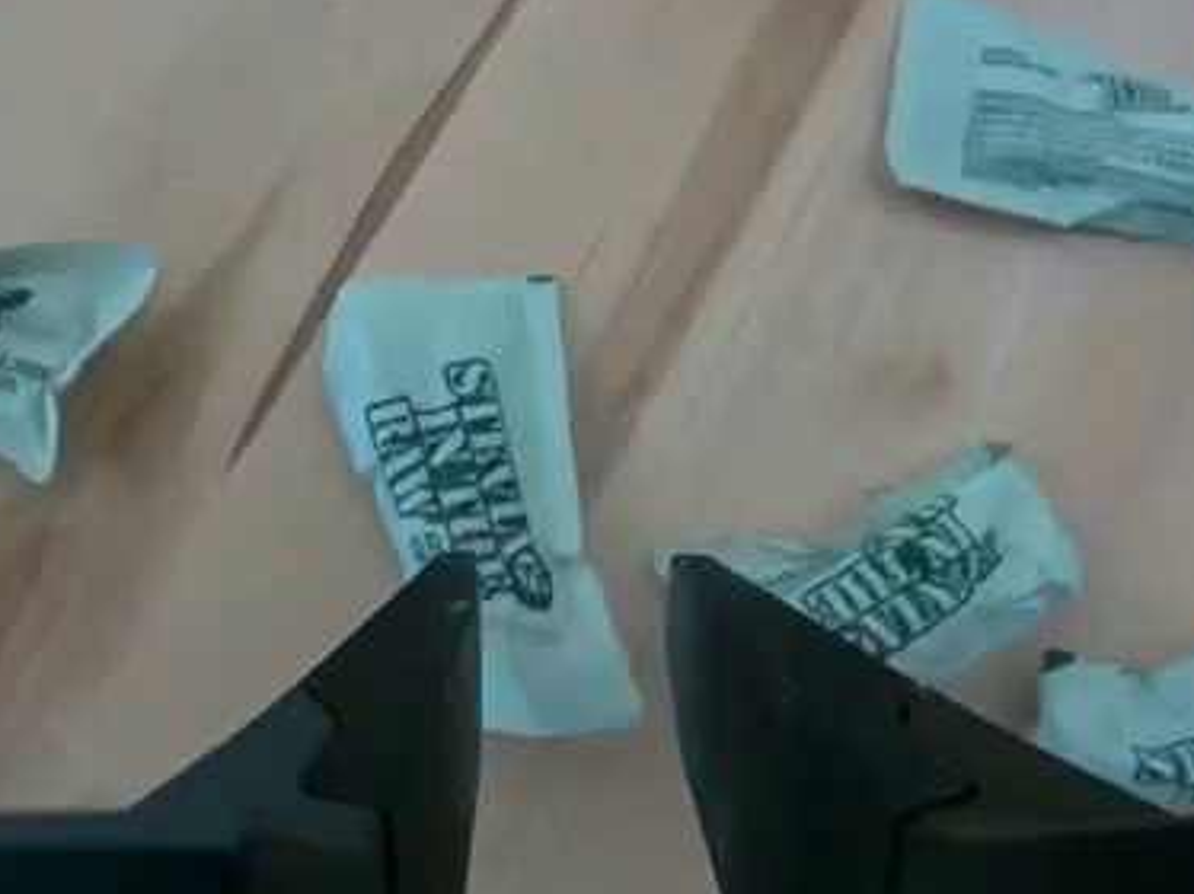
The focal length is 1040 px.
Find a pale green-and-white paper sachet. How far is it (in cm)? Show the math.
Location: (445, 346)
Endpoints: (431, 282), (522, 732)
Size in the image = √((522 − 431)² + (732 − 282)²) = 459 px
Physical size ≈ 5.8 cm
Depth = focal length × physical size / size in the image = 1040 × 5.8 / 459 = 13.1 cm
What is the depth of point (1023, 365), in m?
0.148
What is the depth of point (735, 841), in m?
0.085
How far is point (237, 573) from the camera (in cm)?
13.1
